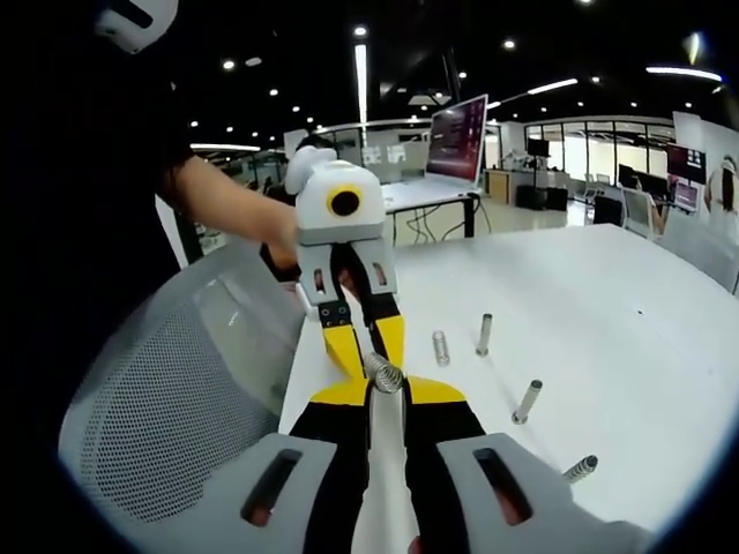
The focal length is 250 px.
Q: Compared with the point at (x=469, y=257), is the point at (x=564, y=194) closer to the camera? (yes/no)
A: No
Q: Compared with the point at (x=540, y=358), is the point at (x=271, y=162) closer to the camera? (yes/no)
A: No
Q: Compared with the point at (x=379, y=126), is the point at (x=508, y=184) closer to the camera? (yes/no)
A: Yes
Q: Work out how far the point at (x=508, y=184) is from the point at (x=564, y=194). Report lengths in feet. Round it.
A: Approximately 4 feet
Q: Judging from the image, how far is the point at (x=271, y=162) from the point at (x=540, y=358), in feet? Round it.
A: Approximately 20 feet
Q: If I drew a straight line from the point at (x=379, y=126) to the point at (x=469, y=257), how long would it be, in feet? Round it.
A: Approximately 19 feet
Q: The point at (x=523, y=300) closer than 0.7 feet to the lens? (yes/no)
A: No
